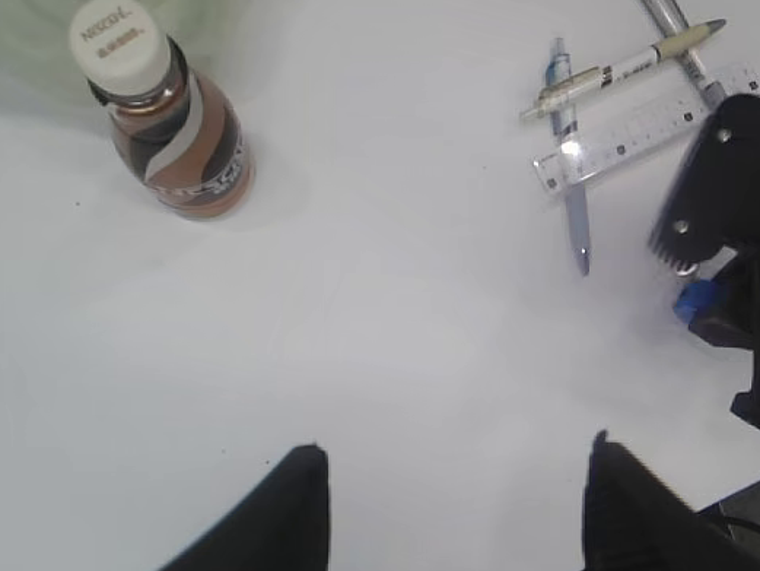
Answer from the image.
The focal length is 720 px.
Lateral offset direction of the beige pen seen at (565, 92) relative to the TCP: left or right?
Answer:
Right.
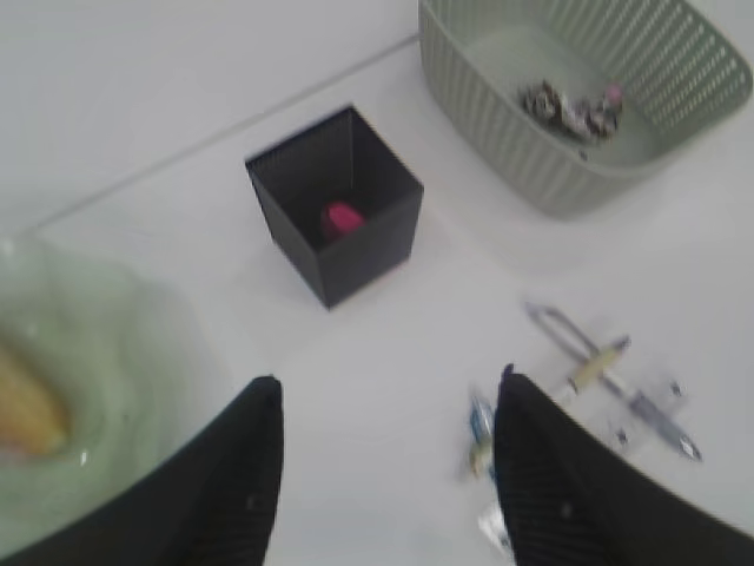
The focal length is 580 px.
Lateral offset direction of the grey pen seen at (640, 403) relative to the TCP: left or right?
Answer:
Right.
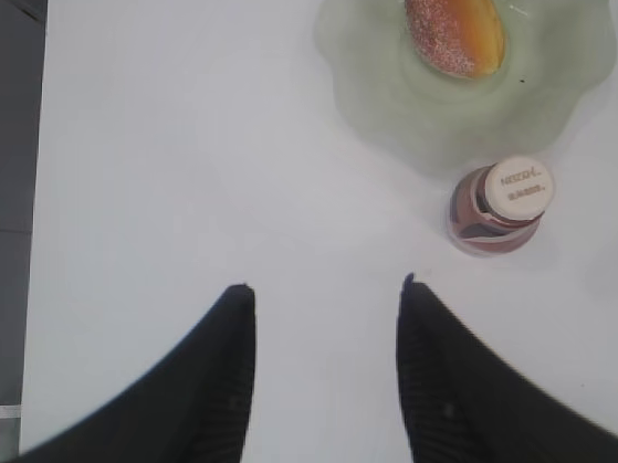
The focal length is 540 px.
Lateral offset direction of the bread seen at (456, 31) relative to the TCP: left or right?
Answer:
Right.
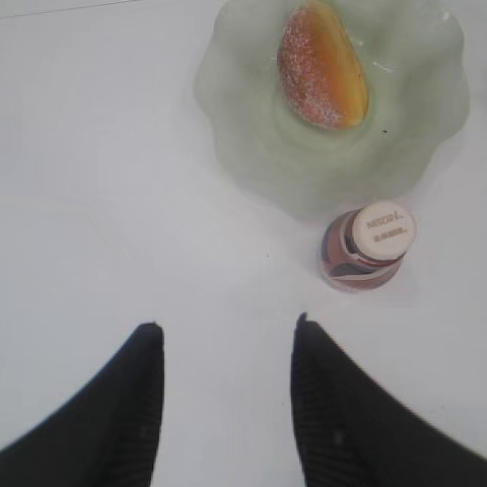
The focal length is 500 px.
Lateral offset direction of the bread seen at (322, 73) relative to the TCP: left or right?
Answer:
Right.
